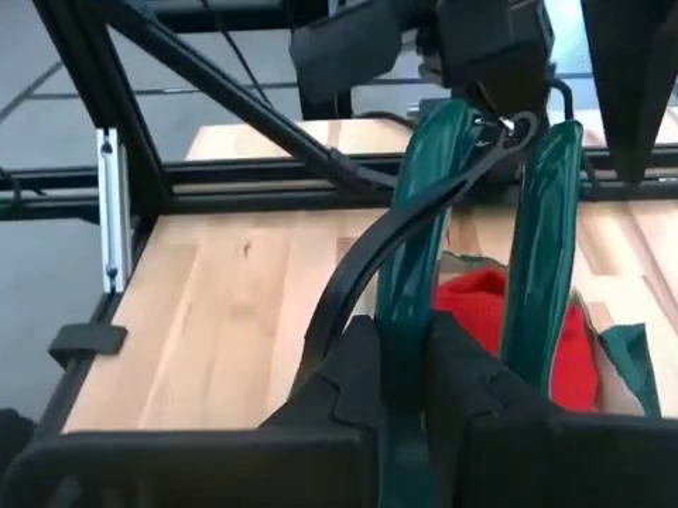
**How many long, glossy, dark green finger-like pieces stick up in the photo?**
There are two of them.

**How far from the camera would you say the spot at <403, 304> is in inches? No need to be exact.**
The range from the camera to the spot at <403, 304> is 4 inches.

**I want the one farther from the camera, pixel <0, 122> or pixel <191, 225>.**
Of pixel <0, 122> and pixel <191, 225>, the more distant from the viewpoint is pixel <0, 122>.

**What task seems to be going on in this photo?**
A gripper seems to be handling or reaching toward a red, tan and green item that looks like fabric.

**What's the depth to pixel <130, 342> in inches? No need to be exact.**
The distance between the lens and pixel <130, 342> is 15 inches.

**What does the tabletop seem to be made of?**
The tabletop seems to be made of wood.

